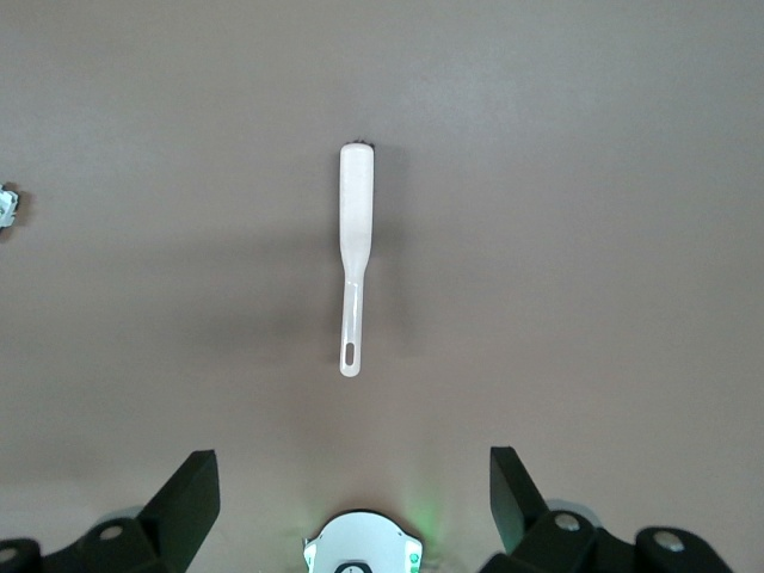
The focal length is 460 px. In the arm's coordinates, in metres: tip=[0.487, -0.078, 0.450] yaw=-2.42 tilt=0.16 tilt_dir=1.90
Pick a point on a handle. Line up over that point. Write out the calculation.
Handle: at (353, 287)
Going straight down, the gripper lands at: (394, 241)
Offset right in the image ≈ -0.051 m
Offset up in the image ≈ -0.051 m
Image right, in the arm's axes = (cos(yaw), sin(yaw)) = (cos(-2.42), sin(-2.42)) = (-0.751, -0.661)
Image up, in the arm's axes = (-sin(yaw), cos(yaw)) = (0.661, -0.751)
Move = offset right × image right + offset up × image up = -0.051 × (-0.751, -0.661) + (-0.051) × (0.661, -0.751) = (0.005, 0.072) m
Goal = tip + move = (0.487, -0.078) + (0.005, 0.072) = (0.492, -0.006) m
Distance to move = √(0.005² + 0.072²) = 0.072 m
Lined up before the move (within 0.02 m)? 0.072 ≥ 0.02, so no
